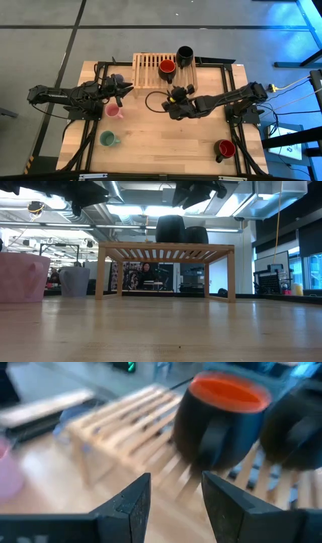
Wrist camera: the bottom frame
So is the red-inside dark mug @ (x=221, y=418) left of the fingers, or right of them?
It's right for the red-inside dark mug @ (x=221, y=418).
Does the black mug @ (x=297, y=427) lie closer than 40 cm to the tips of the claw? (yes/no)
yes
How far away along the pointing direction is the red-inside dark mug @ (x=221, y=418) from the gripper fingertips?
Around 6.9 cm forward.
